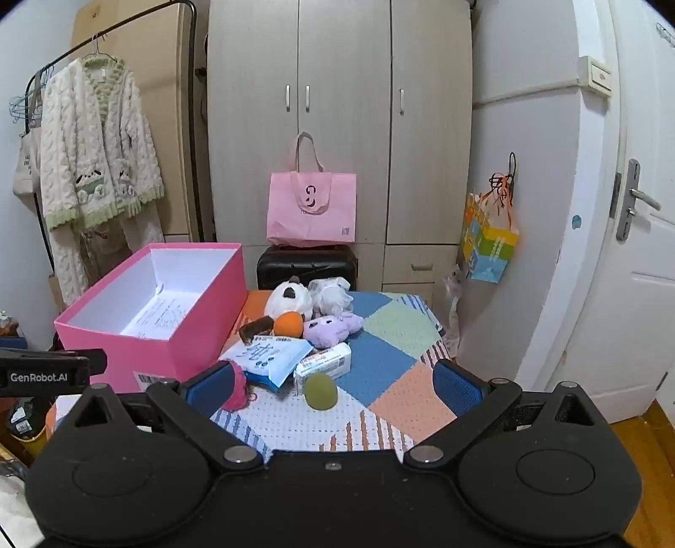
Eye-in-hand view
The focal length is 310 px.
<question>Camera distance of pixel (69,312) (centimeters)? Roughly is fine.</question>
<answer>~33 cm</answer>
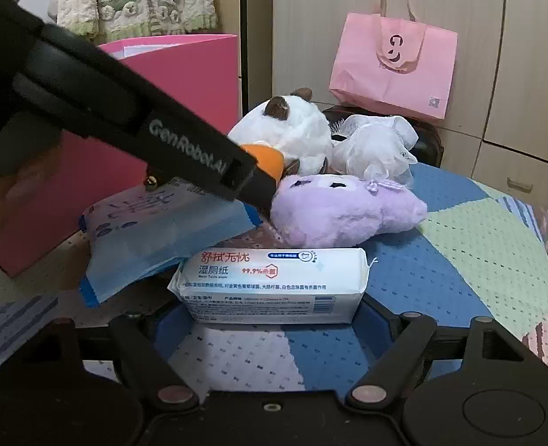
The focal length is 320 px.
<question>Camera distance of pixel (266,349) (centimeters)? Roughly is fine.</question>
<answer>~15 cm</answer>
